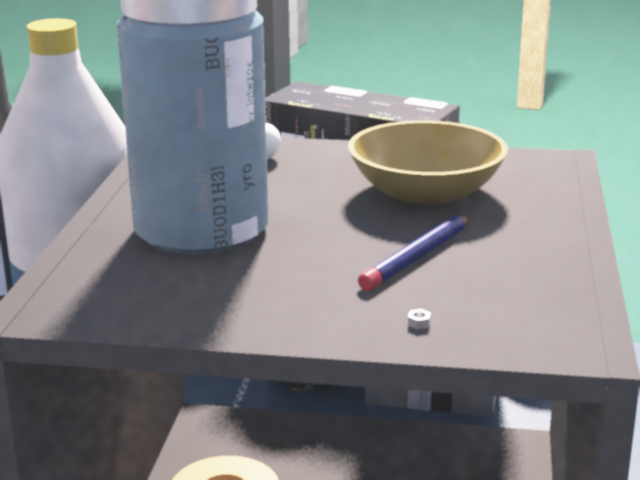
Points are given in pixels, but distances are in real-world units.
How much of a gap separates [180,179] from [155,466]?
0.292 meters

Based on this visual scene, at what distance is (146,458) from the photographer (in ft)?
2.577

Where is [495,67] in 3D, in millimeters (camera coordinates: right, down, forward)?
(606, -595, 3998)

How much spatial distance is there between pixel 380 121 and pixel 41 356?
42.1cm

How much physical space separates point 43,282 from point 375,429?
1.114 feet

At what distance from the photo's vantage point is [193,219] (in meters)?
0.595

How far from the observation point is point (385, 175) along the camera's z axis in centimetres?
64.6

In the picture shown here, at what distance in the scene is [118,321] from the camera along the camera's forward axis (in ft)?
1.783

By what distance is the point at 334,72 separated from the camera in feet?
12.981

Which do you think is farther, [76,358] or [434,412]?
[434,412]

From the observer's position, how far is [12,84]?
3.856 m

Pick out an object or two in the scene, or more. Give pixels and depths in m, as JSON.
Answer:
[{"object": "bowl", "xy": [427, 156], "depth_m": 0.714}, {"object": "nut", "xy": [419, 319], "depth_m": 0.532}]

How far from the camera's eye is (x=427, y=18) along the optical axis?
4652 mm

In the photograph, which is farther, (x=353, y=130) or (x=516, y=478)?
(x=353, y=130)

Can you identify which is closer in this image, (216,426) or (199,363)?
(199,363)

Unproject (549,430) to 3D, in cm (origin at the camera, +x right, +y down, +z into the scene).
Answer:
(16.7, 13.8, 84.1)

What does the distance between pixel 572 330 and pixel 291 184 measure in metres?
0.228

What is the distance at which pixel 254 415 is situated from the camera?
33.98 inches
